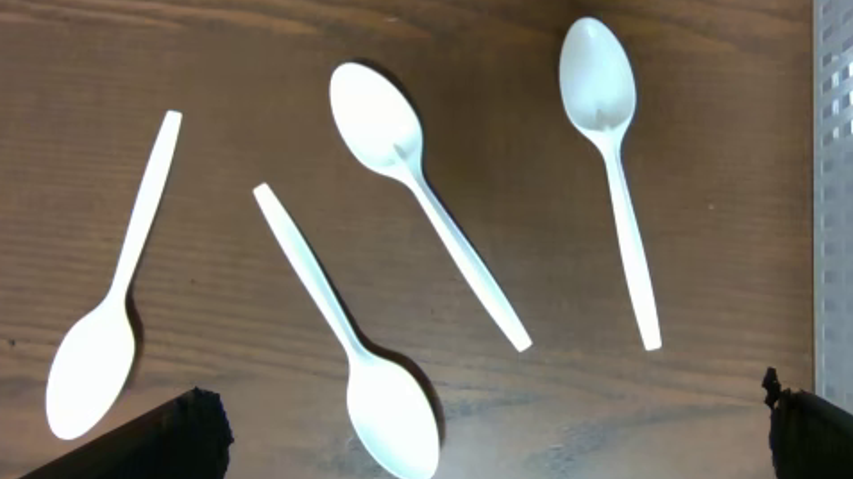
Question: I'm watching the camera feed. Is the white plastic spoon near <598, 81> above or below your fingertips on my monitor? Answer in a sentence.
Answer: In the image, the white plastic spoon near <598, 81> is above the fingertips.

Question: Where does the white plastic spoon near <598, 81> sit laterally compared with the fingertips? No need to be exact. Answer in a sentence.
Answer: With respect to the gripper tips, the lateral displacement of the white plastic spoon near <598, 81> is 2 inches to the right.

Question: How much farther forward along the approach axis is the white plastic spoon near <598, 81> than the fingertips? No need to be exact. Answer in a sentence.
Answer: The approach depth from the fingertips to the white plastic spoon near <598, 81> is about 9 inches.

